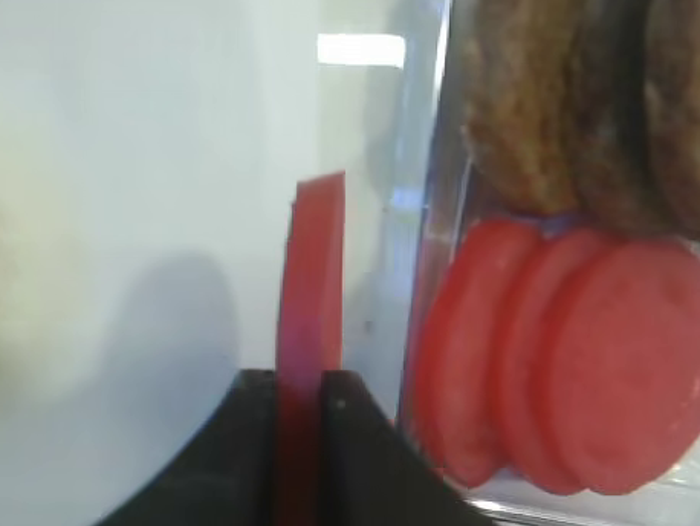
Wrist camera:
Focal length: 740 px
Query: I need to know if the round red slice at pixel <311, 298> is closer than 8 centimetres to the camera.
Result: no
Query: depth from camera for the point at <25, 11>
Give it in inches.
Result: 9.5 inches
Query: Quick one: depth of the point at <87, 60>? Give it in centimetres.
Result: 24.6 centimetres
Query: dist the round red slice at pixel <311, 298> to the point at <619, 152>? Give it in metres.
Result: 0.134 metres
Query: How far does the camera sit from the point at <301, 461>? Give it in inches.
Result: 4.4 inches
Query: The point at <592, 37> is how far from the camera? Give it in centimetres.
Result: 20.8 centimetres
